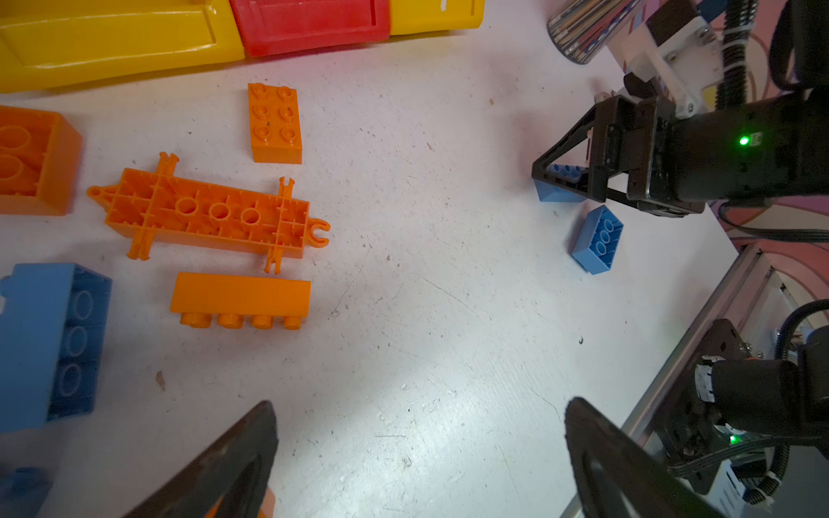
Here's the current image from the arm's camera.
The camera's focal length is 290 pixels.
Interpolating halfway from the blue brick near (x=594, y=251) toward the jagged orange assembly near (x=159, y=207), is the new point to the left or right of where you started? left
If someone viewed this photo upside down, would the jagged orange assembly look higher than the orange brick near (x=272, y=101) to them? yes
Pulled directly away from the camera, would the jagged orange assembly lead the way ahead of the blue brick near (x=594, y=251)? no
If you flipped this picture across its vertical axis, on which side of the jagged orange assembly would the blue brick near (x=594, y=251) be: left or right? left
